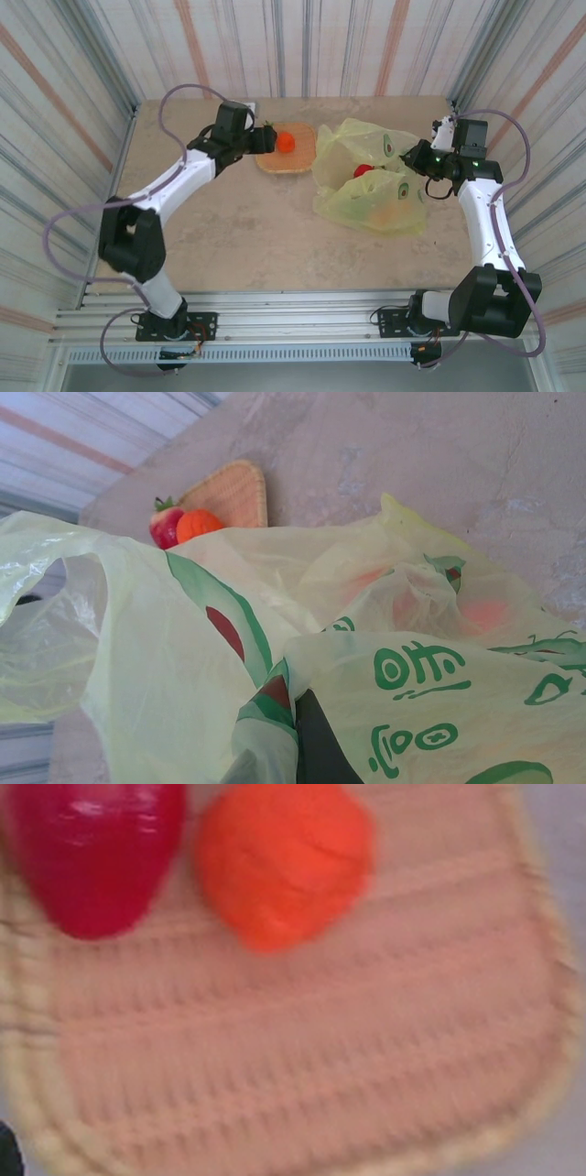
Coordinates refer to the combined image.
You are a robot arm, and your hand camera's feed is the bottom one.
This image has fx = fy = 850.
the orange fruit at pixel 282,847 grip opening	5.8 centimetres.
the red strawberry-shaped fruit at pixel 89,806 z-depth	24.0 centimetres.
